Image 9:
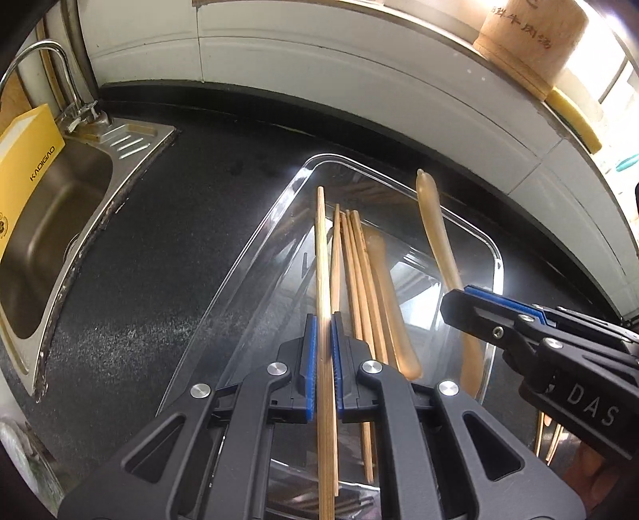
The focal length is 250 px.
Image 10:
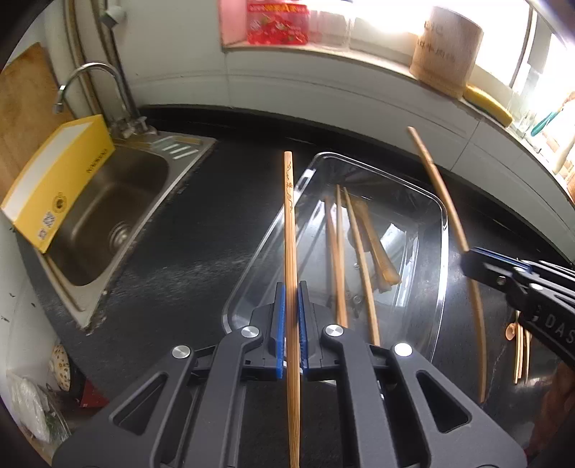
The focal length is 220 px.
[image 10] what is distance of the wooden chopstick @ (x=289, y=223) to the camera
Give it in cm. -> The depth is 14.4 cm.
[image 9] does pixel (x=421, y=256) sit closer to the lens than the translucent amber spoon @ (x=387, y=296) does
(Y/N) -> N.
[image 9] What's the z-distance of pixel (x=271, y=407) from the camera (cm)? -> Around 6.4 cm.
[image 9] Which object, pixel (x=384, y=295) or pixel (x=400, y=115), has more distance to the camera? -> Pixel (x=400, y=115) is further away.
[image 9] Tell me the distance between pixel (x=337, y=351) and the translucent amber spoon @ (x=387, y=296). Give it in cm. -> Just about 11.6 cm.
